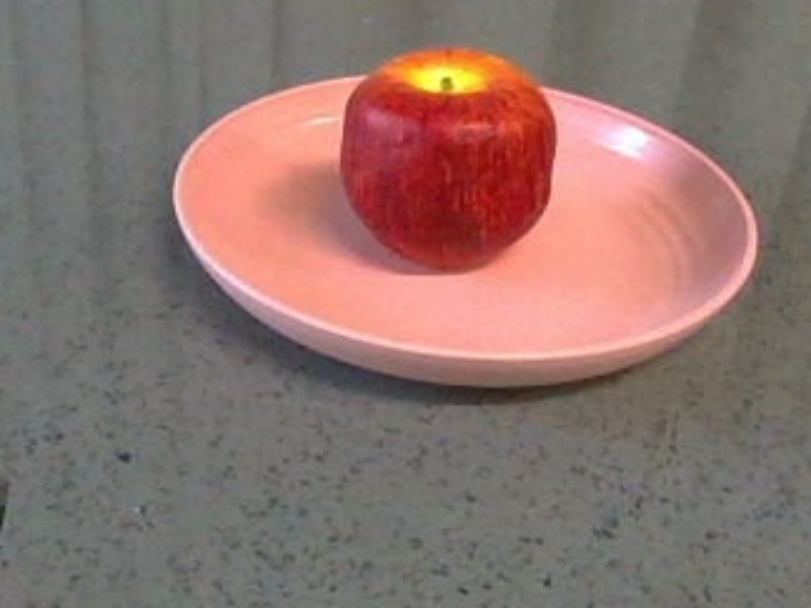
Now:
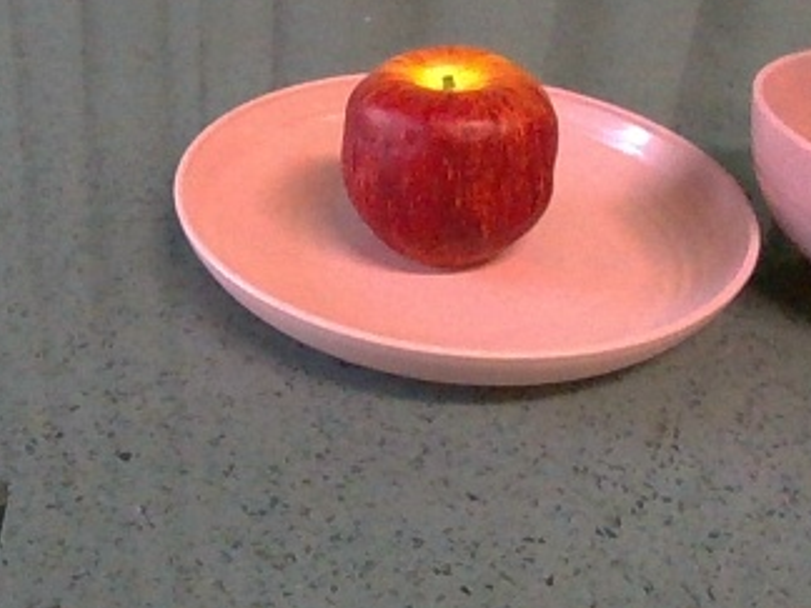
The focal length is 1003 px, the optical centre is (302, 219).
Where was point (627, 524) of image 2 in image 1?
[624, 524]
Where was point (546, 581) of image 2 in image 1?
[544, 582]
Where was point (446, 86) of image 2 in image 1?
[445, 88]
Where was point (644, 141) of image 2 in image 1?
[643, 143]
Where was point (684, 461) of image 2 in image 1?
[681, 462]
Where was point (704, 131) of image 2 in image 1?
[703, 133]
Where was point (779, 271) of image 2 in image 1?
[776, 273]
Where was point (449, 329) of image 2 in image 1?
[447, 330]
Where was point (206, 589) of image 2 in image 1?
[205, 589]
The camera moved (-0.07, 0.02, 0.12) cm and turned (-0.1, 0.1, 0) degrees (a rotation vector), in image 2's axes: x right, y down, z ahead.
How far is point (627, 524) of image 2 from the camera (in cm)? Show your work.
Same point in image 1: (624, 524)
Lens distortion: small
Without the rotation = (624, 524) rotated by (0.1, -0.1, 0) degrees = (622, 522)
Shift in x = 622 - 627 = -5 px, too small to triangulate
Depth by eye ≈ 24.6 cm
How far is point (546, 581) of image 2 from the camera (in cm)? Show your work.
Same point in image 1: (544, 582)
Lens distortion: small
Without the rotation = (544, 582) rotated by (0.1, -0.1, 0) degrees = (542, 580)
Shift in x = 542 - 546 = -4 px, too small to triangulate
Depth by eye ≈ 23.0 cm
